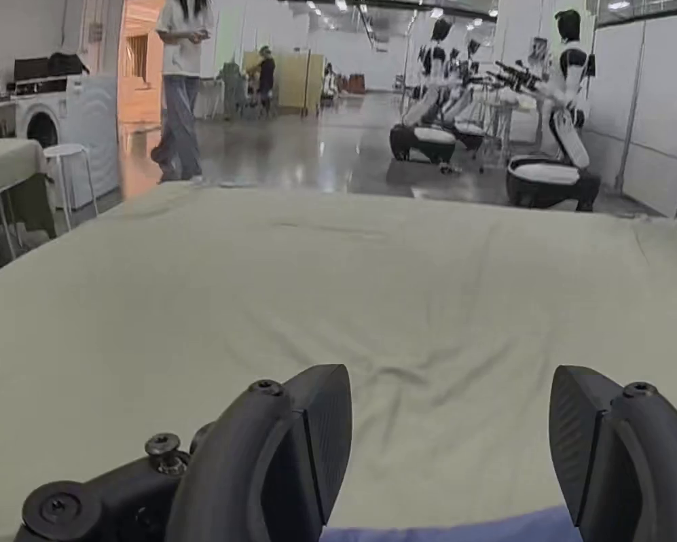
please estimate depth for the spot at column 171, row 344 Answer: 0.52 m.
distance from camera to the spot at column 238, row 136? Answer: 5.47 m.
How much more depth does the spot at column 207, row 96 have than the spot at column 593, row 141? Answer: 3.25 m.
